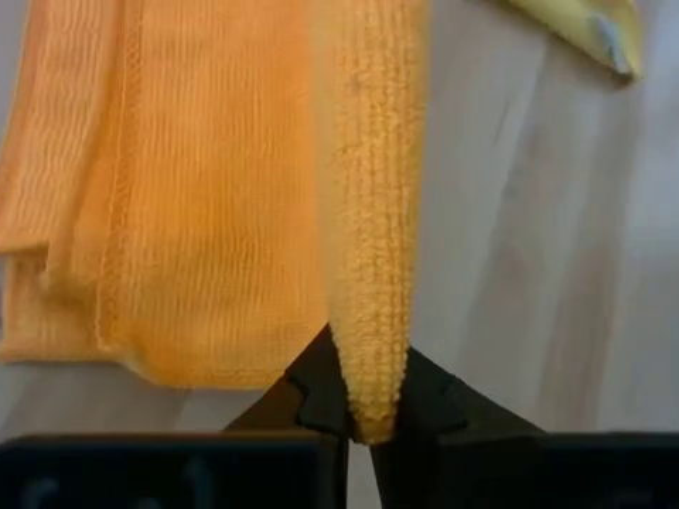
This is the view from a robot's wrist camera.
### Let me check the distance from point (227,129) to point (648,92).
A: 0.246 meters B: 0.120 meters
A

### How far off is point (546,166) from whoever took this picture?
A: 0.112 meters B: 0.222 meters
B

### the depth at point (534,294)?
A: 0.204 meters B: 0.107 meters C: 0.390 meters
A

